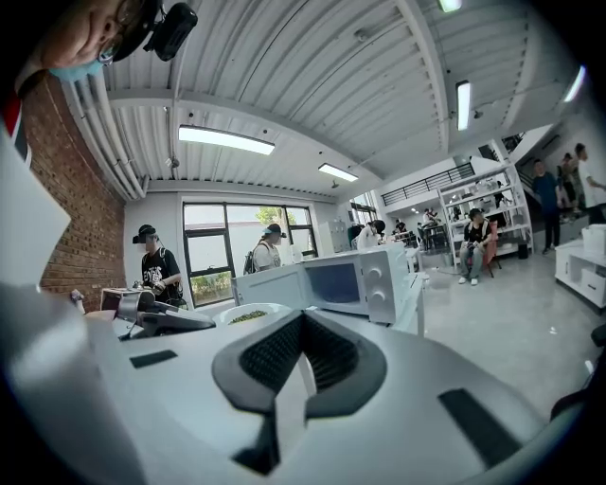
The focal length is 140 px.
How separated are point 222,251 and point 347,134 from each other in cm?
255.1

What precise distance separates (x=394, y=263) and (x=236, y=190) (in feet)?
8.105

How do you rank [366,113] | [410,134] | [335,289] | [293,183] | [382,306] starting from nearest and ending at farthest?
1. [382,306]
2. [335,289]
3. [366,113]
4. [410,134]
5. [293,183]

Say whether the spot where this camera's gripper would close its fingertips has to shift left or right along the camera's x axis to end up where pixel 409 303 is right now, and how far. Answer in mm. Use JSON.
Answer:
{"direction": "right", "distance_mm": 351}

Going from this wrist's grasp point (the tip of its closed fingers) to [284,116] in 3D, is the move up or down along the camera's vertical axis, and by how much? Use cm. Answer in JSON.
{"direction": "up", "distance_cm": 128.3}

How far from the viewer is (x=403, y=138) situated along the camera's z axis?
1590 millimetres

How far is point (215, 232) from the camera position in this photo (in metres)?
2.174

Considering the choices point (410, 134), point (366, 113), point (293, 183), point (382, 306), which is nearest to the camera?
point (382, 306)

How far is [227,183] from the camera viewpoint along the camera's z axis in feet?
7.005

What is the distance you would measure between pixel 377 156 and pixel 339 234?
171.3 cm

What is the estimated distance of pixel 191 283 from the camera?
71.34 inches

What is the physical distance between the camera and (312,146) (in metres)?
1.745

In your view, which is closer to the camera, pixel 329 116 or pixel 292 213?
pixel 329 116

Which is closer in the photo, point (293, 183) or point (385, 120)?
point (385, 120)

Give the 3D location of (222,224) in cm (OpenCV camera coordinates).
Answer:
(-138.8, -22.3, 226.4)

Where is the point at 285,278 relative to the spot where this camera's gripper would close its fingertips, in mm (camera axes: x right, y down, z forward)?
(-50, 88, 359)

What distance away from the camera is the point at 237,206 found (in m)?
2.478

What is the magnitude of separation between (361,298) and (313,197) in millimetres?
3085

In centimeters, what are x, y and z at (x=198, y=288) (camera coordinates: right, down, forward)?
(-162.5, 80.5, 186.4)

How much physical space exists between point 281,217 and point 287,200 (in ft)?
1.247

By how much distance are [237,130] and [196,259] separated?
1908 mm

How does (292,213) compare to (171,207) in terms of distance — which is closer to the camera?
(171,207)

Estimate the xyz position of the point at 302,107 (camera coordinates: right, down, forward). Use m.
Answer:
(0.000, -1.274, 1.115)

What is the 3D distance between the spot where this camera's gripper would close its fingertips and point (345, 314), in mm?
399

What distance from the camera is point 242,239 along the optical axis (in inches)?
95.81

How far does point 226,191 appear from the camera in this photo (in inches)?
83.38

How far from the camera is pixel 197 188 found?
1.836 meters
